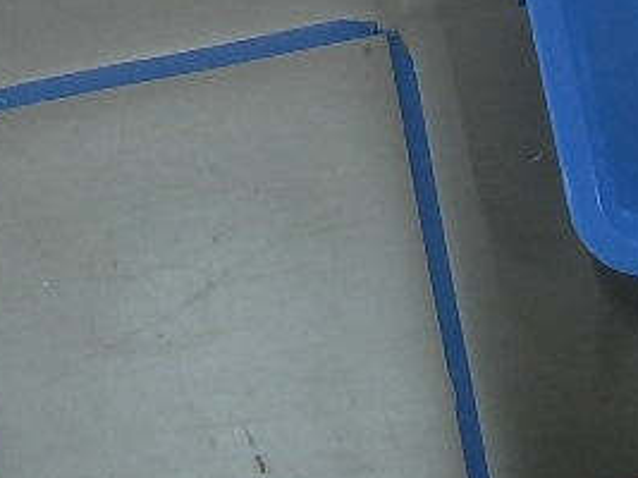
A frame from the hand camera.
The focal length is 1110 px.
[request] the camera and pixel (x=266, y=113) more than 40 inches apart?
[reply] Nope.
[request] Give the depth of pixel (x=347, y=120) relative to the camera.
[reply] 20.2 inches.
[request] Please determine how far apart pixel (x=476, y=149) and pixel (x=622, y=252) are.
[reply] 3.2 inches.
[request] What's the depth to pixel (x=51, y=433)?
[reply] 21.3 inches.
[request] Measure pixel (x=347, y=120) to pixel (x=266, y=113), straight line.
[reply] 1.5 inches.
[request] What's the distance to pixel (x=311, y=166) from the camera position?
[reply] 20.4 inches.
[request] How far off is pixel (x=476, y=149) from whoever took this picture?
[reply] 20.1 inches.
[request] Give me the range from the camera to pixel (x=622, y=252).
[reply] 18.8 inches.
